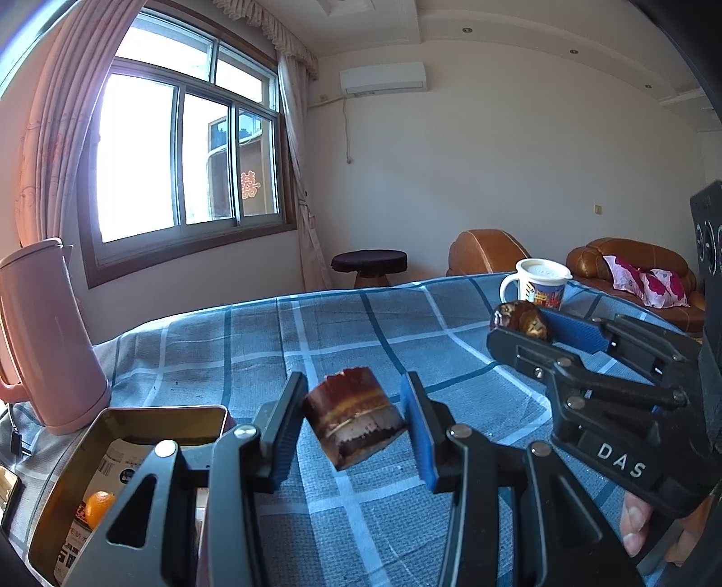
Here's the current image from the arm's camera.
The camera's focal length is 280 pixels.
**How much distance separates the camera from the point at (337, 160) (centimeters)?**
231.2

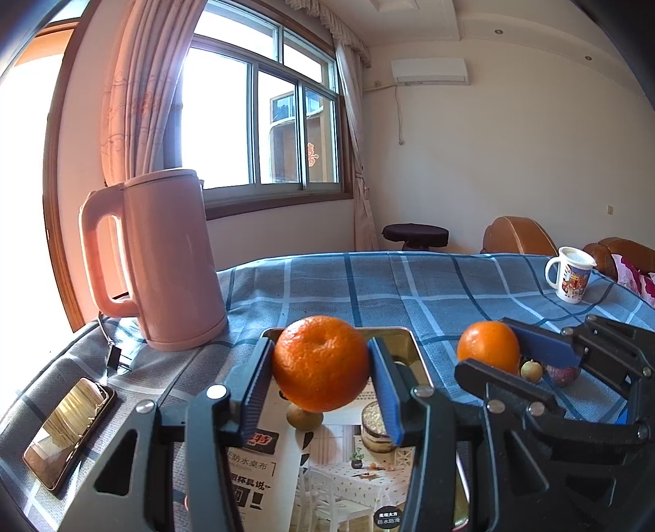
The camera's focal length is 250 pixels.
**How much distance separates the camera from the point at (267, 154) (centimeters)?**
148.2

